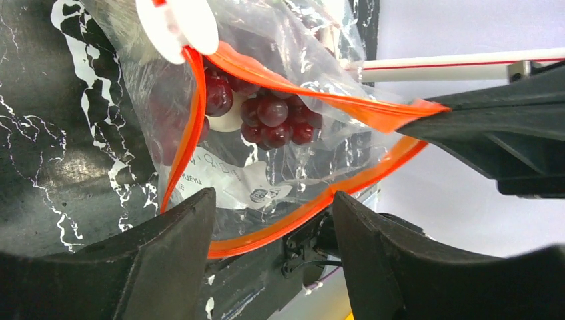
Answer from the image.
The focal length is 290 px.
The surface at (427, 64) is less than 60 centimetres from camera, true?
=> yes
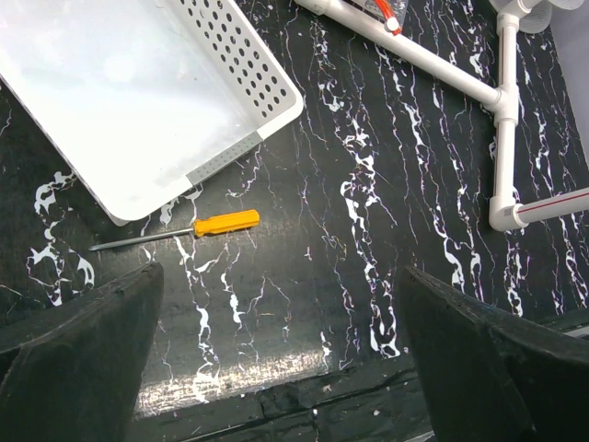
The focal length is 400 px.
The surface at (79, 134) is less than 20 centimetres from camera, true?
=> no
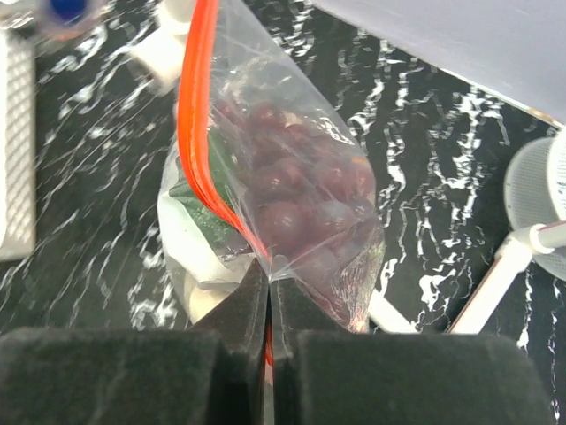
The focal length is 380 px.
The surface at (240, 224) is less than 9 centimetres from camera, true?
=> no
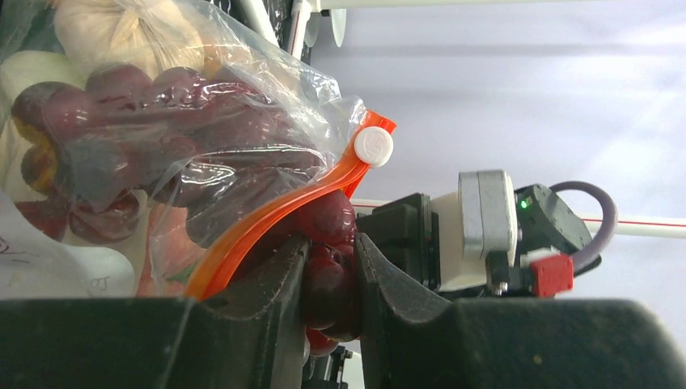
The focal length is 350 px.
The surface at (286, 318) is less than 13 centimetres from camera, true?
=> yes
